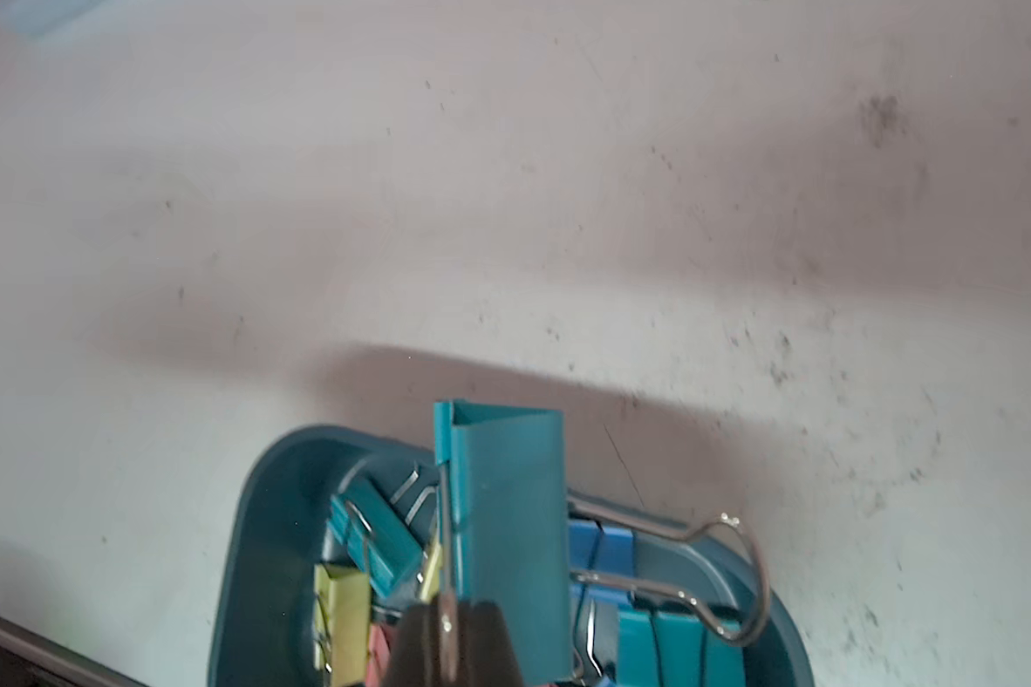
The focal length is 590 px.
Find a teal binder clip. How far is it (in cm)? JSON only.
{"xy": [529, 525], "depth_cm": 11.9}
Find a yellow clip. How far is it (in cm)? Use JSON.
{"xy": [343, 582], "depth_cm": 31.1}
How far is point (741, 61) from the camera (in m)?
0.283
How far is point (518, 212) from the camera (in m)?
0.315
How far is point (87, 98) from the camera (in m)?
0.454
